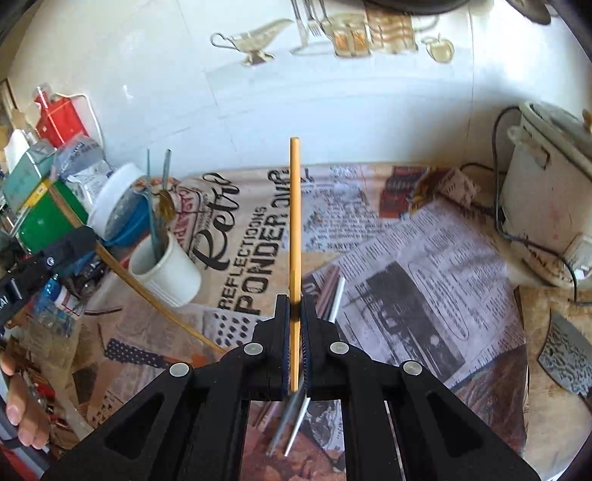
Query: What distance is point 349,186 from the camera at in metres?
Result: I'd estimate 0.434 m.
Query: What distance is the cup at 168,270 from the camera at in metres?
Result: I'd estimate 0.287 m.
Query: What distance is point 464,331 from the camera at in metres?
Result: I'd estimate 0.219 m.
Query: What distance is point 420,95 from the camera at in metres?
Result: I'd estimate 0.281 m.
Query: What distance is point 307,252 from the camera at in metres?
Result: I'd estimate 0.355 m.
Query: What distance is point 435,216 from the camera at in metres?
Result: I'd estimate 0.345 m.
